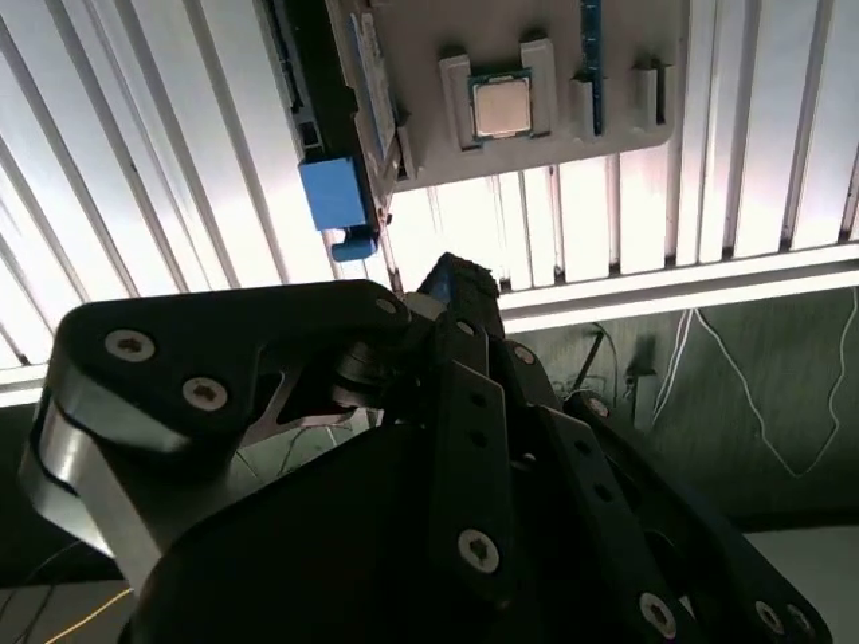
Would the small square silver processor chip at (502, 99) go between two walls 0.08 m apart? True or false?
true
